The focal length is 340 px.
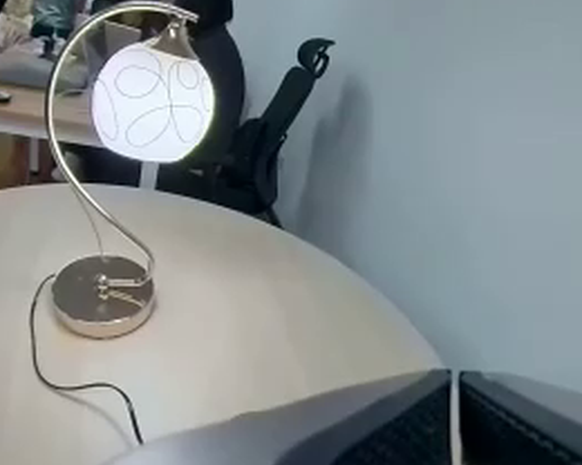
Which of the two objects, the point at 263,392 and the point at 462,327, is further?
the point at 462,327

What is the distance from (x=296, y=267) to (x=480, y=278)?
490mm

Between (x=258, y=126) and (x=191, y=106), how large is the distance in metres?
1.202

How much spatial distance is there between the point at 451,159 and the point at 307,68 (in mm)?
852

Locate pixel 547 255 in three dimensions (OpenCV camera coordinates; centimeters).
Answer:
(57.3, 6.5, 62.1)

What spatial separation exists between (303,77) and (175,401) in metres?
1.368

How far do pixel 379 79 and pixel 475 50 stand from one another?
495mm

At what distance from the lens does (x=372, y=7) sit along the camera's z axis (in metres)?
1.399

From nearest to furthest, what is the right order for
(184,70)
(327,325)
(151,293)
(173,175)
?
(184,70)
(151,293)
(327,325)
(173,175)

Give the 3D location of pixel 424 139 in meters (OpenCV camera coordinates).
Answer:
(0.419, -0.312, 1.033)

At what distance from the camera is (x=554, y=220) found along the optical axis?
1.991 ft

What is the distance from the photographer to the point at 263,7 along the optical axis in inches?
114.10

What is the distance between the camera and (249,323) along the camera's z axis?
564mm

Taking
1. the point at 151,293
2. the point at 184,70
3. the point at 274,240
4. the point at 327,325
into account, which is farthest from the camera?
the point at 274,240

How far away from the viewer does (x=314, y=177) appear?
1741mm

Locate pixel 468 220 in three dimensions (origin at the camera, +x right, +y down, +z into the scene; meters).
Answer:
(0.483, -0.031, 0.849)

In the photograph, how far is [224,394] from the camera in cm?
44.6

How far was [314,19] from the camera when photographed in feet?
6.420

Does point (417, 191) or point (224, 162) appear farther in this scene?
point (224, 162)

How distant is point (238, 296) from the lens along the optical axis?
2.010ft

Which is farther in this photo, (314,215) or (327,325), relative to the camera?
(314,215)

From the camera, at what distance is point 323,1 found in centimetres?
188.7

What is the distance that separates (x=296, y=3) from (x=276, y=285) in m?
2.402
